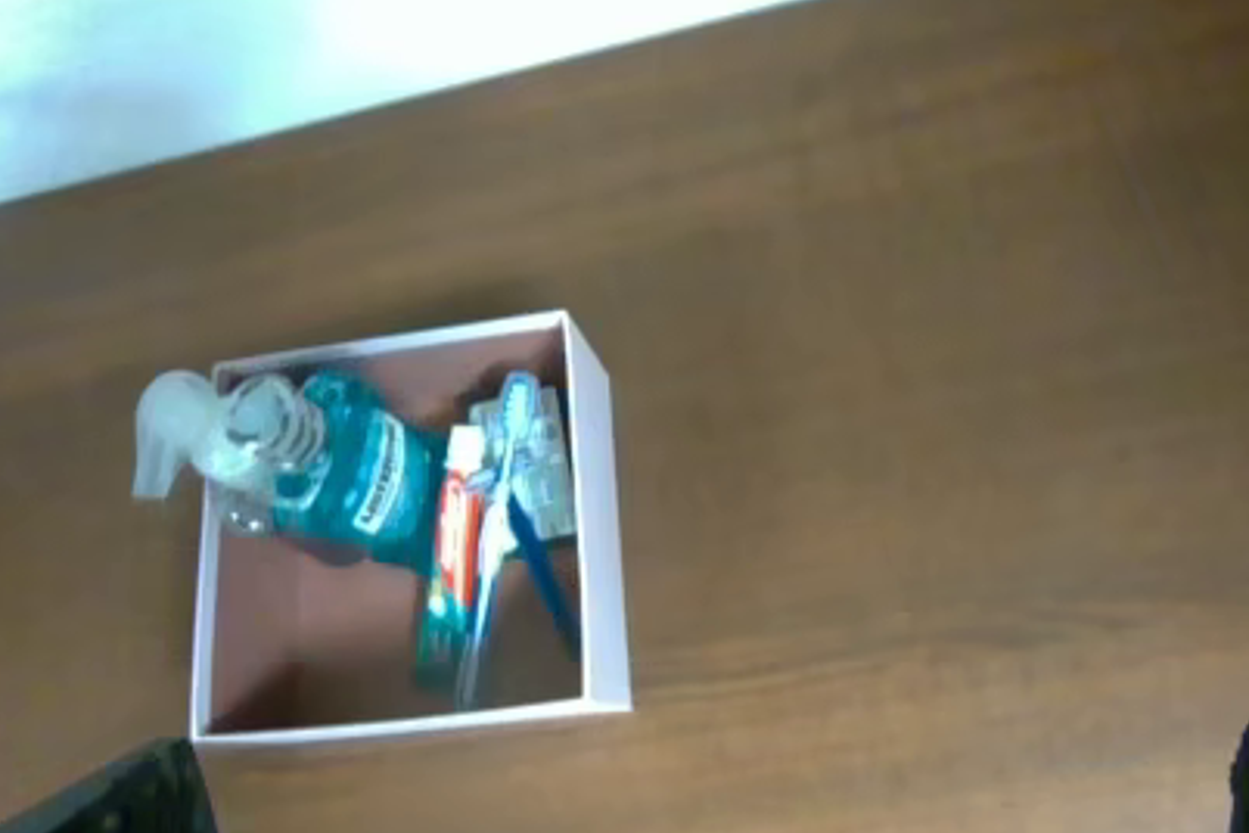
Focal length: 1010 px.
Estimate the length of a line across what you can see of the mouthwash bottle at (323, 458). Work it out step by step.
True size: about 15.4 cm
Edge pixels: (139, 416), (439, 486)
Size in pixels = sqrt((439 - 139)^2 + (486 - 416)^2) = 308 px
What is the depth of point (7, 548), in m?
0.617
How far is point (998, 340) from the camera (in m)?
0.562
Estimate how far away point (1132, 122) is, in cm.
59.2
